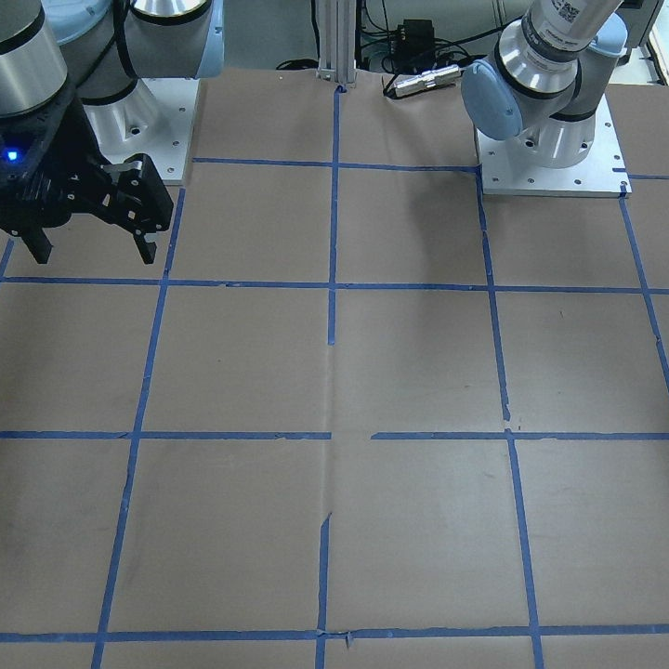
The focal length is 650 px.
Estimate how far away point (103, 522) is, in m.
0.79
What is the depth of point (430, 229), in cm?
103.4
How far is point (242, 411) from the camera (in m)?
0.87
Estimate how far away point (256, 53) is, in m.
2.27
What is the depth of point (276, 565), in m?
0.77
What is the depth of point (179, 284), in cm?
95.5
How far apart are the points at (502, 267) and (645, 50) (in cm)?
170.0
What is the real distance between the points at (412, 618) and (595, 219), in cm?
68.1
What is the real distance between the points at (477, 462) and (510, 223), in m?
0.41
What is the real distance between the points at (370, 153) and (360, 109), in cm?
11.4
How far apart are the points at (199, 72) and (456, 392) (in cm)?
60.4
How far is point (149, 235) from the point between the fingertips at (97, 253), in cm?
6.5
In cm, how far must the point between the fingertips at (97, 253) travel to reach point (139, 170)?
12.0
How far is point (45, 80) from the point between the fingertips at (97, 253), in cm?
18.8
